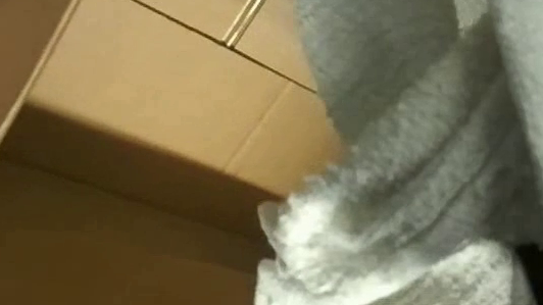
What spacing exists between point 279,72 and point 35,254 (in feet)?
0.79

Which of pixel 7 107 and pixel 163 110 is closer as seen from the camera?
pixel 7 107

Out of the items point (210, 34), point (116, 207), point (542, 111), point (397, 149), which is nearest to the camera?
point (542, 111)

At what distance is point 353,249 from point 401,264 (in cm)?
1.2

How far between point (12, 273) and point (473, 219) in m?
0.46

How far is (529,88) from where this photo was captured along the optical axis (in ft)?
0.43

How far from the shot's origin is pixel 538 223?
0.470ft

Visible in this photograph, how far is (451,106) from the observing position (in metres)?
0.15

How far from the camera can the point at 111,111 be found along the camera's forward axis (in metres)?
0.66

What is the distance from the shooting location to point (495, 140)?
144 millimetres

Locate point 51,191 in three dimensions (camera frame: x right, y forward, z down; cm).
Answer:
(-17.3, 65.6, 3.3)

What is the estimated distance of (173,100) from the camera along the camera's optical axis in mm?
659

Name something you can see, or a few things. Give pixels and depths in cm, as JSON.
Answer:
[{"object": "box", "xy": [87, 292], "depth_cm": 56.8}]

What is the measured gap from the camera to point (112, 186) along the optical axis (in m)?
0.70

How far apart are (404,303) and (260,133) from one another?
0.54 m

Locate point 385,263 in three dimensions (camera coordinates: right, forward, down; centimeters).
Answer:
(2.3, 15.2, 2.3)

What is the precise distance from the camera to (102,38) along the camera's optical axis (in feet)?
2.02

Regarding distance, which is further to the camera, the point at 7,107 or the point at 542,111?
the point at 7,107
